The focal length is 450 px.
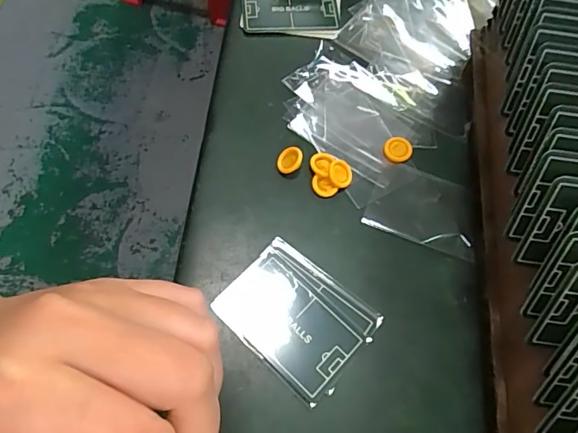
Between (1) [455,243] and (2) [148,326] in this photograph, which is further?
(1) [455,243]

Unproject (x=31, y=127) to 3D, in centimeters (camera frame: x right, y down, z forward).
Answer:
(-71.2, -24.5, 121.8)

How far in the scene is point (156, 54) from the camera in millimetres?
1378

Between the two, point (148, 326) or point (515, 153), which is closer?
point (148, 326)

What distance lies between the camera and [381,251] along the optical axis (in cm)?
31.9

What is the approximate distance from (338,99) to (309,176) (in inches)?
2.87

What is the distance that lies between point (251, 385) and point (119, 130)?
110.2 centimetres

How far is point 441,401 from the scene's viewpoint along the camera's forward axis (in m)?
0.276

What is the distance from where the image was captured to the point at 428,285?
30.8 centimetres

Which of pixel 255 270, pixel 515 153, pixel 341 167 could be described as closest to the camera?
pixel 515 153

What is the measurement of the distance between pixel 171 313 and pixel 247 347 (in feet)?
0.439

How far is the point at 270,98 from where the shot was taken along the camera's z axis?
0.365m

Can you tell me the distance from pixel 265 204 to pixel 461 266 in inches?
5.62

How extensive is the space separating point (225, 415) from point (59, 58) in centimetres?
138.9

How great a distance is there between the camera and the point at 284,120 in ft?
1.166

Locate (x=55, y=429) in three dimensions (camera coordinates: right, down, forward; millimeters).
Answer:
(-63, 58, 118)

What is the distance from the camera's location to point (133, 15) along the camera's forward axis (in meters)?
1.442

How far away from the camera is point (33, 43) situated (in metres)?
1.362

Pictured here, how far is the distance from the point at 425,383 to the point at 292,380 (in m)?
0.083

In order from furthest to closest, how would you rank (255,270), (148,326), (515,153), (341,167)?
(341,167) → (255,270) → (515,153) → (148,326)

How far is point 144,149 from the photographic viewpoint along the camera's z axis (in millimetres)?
1205

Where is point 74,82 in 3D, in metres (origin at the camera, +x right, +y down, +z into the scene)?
(-0.631, -0.395, 1.300)

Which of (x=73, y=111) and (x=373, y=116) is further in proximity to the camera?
(x=73, y=111)
